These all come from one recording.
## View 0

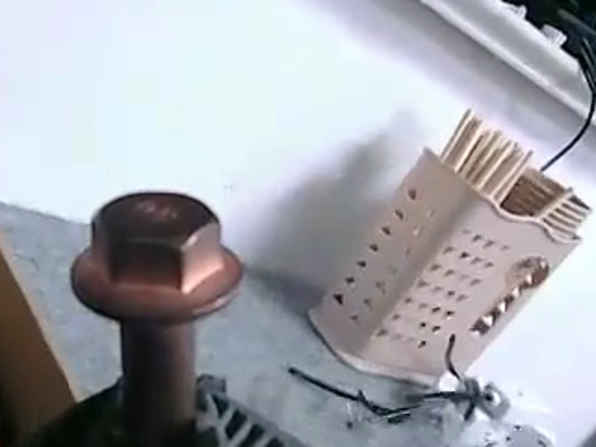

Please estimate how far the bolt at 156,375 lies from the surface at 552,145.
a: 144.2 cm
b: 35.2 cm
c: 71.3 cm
c
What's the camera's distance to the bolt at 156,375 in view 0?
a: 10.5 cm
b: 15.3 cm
a
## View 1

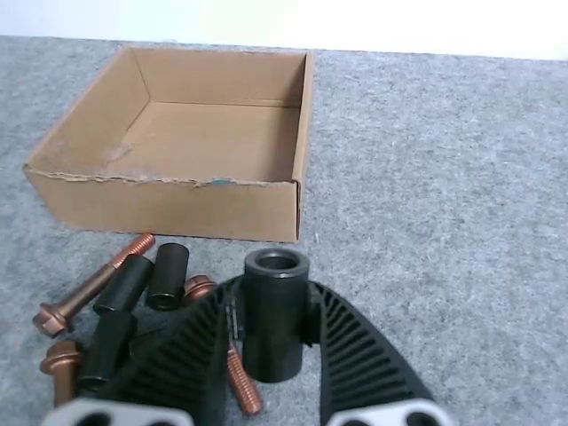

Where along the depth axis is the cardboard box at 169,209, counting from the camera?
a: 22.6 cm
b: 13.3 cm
a
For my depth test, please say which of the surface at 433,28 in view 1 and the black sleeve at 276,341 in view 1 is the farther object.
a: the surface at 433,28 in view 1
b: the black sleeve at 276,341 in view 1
a
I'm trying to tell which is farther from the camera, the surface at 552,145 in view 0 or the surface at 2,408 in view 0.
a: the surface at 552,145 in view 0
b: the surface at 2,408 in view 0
a
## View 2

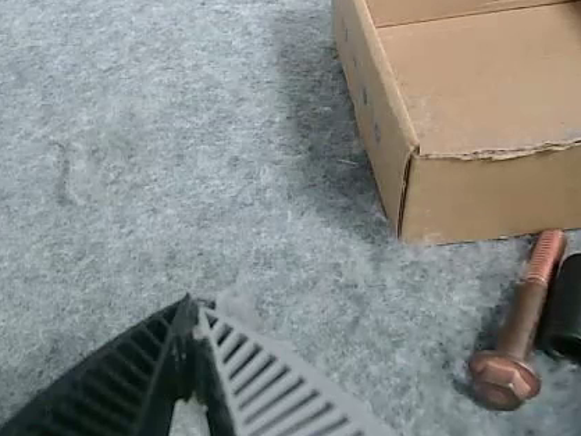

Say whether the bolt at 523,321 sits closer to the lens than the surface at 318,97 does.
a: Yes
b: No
a
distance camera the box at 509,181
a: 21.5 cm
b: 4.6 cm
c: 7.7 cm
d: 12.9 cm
a
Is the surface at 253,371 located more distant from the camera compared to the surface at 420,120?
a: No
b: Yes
a
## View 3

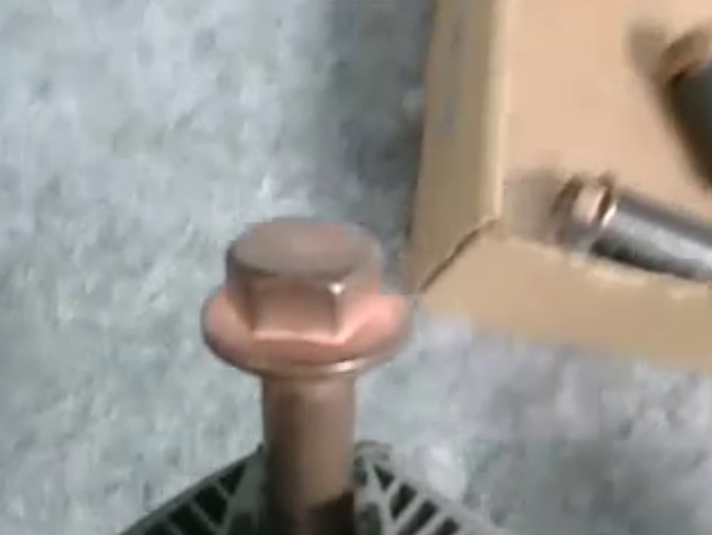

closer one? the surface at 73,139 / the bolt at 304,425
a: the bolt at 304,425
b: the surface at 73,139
a
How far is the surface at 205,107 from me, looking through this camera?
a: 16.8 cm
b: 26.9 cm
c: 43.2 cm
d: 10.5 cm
b
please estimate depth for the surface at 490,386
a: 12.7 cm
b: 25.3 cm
b
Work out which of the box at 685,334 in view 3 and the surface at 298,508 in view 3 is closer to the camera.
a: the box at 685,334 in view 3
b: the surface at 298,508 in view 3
b
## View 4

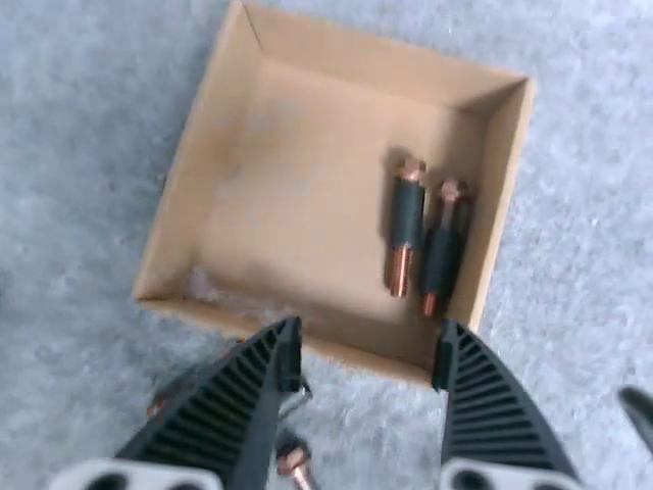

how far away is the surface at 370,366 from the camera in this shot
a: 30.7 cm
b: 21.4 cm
b
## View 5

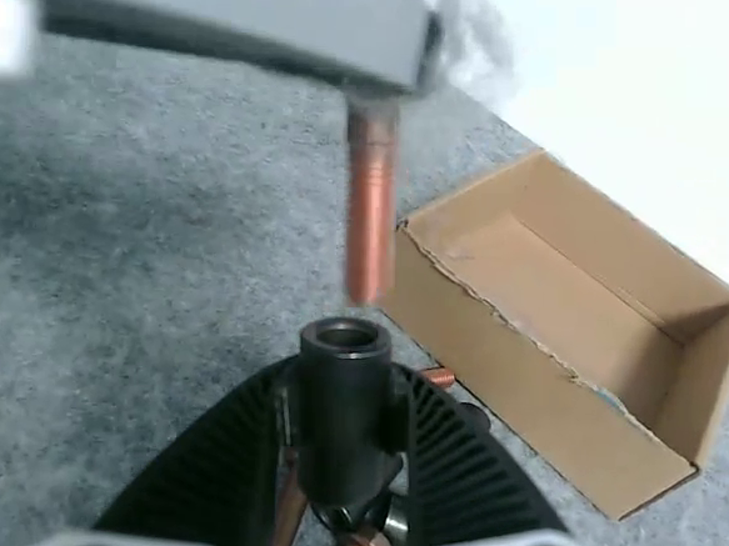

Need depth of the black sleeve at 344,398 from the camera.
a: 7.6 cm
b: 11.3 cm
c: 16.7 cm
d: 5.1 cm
b
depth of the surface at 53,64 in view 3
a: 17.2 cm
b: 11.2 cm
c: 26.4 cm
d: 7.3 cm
c
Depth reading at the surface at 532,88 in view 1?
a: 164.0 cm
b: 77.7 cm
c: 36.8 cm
c
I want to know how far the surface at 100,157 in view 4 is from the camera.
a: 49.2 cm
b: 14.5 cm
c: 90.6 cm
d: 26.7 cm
d
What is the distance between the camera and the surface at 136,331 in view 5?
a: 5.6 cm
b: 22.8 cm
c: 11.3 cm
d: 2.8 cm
b
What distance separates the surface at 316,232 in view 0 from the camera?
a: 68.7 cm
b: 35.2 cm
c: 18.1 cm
a
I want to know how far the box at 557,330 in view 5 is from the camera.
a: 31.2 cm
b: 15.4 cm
a
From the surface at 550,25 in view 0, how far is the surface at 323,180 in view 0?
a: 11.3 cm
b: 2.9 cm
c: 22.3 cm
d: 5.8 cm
c
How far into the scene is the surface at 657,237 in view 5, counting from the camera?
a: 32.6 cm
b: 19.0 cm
a
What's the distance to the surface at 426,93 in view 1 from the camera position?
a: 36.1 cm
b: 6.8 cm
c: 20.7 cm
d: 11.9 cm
a
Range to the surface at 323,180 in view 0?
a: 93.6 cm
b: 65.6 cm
b
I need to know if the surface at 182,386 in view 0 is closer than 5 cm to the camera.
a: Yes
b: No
b
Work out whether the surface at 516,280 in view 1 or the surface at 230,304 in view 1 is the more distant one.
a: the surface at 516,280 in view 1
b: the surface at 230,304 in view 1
a
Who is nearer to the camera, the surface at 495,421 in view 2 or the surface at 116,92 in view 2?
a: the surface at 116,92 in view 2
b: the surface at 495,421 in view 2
b
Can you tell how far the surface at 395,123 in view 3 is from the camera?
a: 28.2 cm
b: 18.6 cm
a
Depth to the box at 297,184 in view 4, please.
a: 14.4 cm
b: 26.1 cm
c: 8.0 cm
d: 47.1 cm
b
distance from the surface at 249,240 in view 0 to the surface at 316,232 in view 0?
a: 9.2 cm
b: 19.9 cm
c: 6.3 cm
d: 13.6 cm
c
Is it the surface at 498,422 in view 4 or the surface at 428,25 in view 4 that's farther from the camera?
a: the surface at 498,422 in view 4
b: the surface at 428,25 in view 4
b
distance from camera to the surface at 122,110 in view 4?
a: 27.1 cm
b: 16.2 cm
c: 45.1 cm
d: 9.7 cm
a
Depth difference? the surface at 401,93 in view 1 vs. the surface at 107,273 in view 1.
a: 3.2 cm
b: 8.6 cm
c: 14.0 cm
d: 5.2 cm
c
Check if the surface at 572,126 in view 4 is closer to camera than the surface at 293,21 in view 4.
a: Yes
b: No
b
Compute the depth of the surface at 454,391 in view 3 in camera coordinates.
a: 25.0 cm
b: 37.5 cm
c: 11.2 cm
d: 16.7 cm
a
